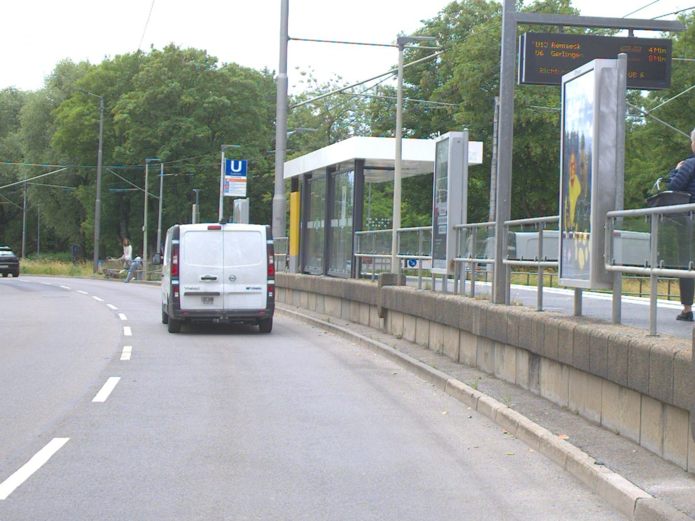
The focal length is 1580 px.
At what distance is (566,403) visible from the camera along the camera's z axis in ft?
45.2

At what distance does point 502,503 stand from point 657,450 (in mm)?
1561

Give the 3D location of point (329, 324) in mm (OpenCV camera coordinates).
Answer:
(-351, 1241, 30695)

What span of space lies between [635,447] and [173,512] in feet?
12.0

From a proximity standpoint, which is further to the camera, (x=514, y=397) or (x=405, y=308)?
(x=405, y=308)

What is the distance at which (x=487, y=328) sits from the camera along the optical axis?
17.4 meters

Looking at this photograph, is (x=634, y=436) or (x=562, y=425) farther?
(x=562, y=425)

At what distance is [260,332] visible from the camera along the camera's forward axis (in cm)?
2858

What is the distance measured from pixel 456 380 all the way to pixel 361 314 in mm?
13218

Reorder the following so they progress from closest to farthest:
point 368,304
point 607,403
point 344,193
point 607,403
point 368,304
point 344,193

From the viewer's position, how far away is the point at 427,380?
61.8ft

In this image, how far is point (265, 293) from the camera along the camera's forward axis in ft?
88.5

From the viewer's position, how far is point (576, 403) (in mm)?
13389

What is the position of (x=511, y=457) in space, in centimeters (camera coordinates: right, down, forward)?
(123, 147, 1182)

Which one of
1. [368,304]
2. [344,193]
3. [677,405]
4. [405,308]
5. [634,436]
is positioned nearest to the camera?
[677,405]

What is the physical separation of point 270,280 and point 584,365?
14695 mm

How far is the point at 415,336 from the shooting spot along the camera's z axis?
78.9 ft

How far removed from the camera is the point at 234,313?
1058 inches

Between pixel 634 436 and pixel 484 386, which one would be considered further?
pixel 484 386

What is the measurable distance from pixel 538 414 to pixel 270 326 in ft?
47.2

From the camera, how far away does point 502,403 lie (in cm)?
1453

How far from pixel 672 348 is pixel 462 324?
874 cm

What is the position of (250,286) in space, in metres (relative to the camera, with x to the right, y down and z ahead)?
(-1.66, 0.44, 26.93)
